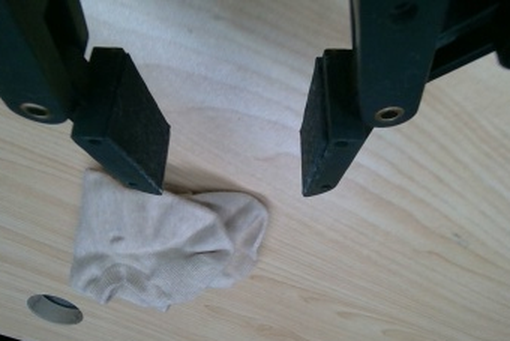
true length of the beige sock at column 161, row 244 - 0.114 m
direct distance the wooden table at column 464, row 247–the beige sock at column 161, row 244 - 0.196 m
